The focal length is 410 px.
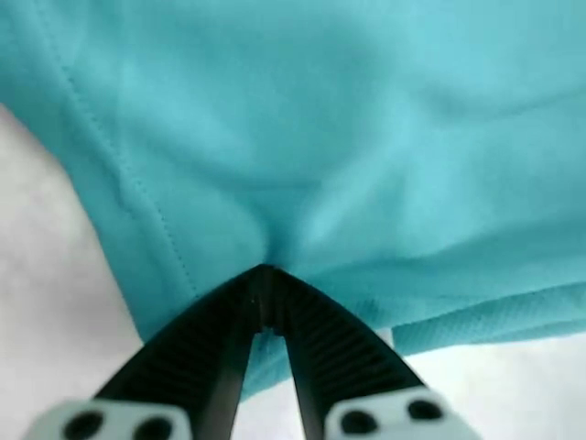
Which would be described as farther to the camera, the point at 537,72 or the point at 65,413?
the point at 537,72

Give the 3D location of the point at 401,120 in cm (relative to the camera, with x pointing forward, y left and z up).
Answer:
(11.4, -3.0, 2.7)

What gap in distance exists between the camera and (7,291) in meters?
0.12

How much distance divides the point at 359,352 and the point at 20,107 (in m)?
0.10

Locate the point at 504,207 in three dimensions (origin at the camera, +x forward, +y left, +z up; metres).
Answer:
(0.124, -0.063, 0.004)

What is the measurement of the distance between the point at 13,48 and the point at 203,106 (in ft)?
0.16

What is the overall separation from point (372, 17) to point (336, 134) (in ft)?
0.10

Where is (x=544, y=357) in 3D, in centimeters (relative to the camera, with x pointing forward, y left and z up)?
(12.1, -7.3, -4.0)

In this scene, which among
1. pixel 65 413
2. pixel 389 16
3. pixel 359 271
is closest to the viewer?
pixel 65 413

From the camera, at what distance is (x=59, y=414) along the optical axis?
0.07 meters

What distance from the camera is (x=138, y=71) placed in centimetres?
10.6

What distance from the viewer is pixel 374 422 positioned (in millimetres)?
73

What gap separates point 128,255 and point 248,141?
0.05 meters

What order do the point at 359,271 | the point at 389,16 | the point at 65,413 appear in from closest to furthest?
1. the point at 65,413
2. the point at 389,16
3. the point at 359,271

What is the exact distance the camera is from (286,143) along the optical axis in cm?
11.3

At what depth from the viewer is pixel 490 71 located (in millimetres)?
112

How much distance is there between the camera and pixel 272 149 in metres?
0.11

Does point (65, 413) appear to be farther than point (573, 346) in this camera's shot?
No

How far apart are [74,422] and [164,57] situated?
3.29 inches

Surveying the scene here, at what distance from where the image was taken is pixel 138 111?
0.354 ft

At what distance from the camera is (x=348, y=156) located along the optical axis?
0.12 meters
